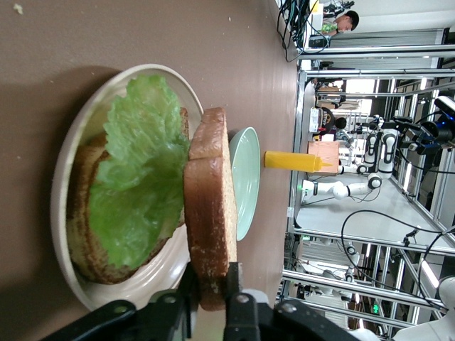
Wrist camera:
The approach-axis offset between the TCP and the sandwich at pixel (163, 206) is 0.6 inches.
Measured left/right from the fingertips, the sandwich at pixel (163, 206) sits 1.3 inches left.
In the gripper's camera frame, the direction toward the sandwich at pixel (163, 206) is up.
